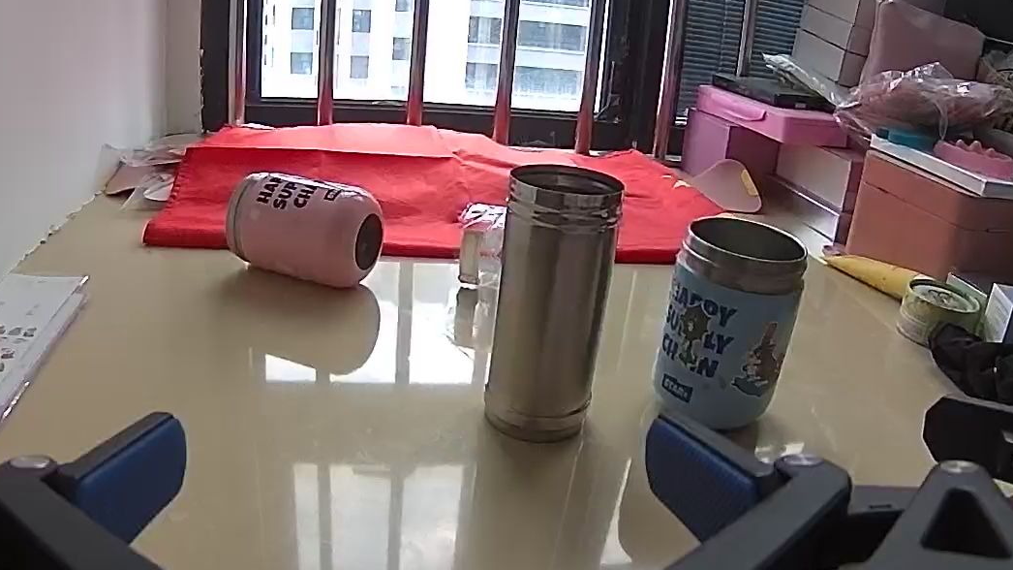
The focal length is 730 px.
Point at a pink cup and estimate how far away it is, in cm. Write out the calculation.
Location: (305, 229)
Edges: (225, 215), (381, 243)
Size in the image = √((381 - 225)² + (243 - 215)²) = 158 px
Actual size ≈ 13.1 cm
Depth = focal length · actual size / size in the image = 730 · 13.1 / 158 = 60.5 cm
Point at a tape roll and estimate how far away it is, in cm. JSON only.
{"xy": [930, 303], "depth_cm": 52.2}
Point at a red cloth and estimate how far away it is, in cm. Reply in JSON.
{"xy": [423, 176], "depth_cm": 80.8}
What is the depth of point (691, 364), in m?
0.403
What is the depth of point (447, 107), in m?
1.093
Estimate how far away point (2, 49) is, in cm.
53.5
